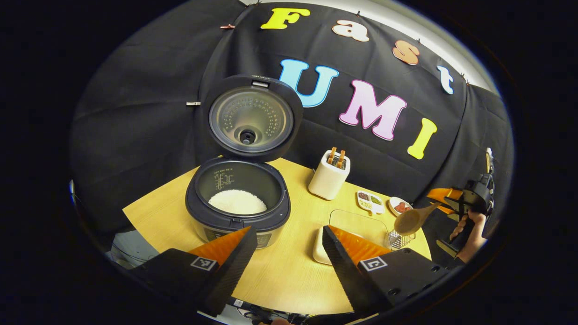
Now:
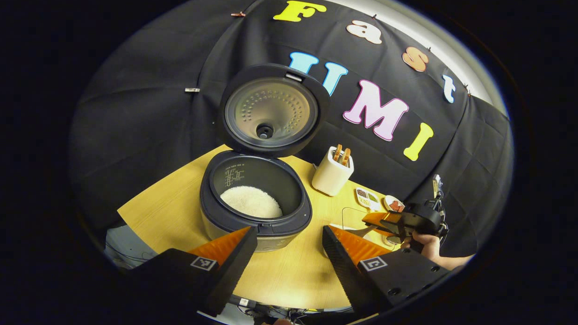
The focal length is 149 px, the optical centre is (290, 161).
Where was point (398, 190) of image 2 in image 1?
[406, 191]
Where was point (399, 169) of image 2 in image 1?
[404, 169]
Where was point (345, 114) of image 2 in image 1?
[341, 116]
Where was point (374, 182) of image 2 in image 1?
[378, 184]
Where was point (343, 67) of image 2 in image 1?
[333, 69]
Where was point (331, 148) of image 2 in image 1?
[327, 152]
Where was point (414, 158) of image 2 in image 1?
[420, 156]
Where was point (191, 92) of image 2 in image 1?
[192, 105]
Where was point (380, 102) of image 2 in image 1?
[376, 101]
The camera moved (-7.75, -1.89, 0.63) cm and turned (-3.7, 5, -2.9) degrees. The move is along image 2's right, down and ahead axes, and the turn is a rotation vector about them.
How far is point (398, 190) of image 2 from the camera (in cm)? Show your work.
Match in image 1: (406, 191)
Lens distortion: too large to triangulate
Depth: about 88.4 cm
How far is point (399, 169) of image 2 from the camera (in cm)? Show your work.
Match in image 1: (404, 169)
Lens distortion: too large to triangulate
Depth: about 82.3 cm
